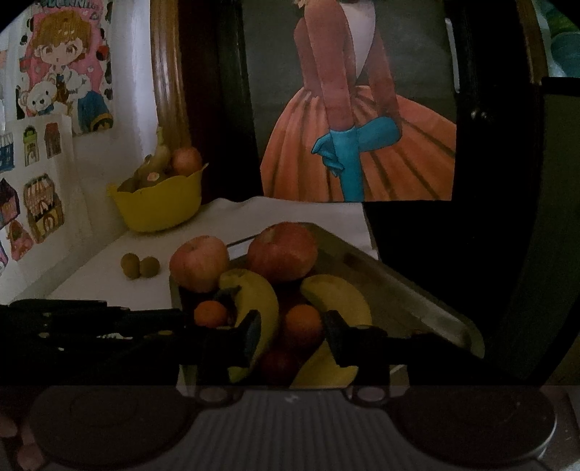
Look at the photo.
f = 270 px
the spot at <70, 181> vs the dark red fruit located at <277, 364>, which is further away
The spot at <70, 181>

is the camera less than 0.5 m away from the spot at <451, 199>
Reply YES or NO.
NO

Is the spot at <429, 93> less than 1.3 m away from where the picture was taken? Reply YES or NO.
YES

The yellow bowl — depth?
0.423 m

